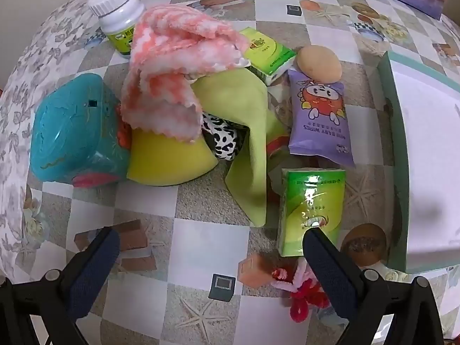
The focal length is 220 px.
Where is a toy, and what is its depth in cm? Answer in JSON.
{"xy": [225, 140], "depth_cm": 15.8}
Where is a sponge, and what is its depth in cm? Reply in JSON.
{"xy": [165, 161], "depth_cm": 16.9}
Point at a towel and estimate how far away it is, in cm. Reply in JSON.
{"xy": [172, 66], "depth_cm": 12.5}
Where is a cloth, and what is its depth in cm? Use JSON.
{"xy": [250, 138], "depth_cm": 13.6}
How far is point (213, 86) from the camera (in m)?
0.163
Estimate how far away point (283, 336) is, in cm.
14.1
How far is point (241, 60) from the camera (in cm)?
13.1
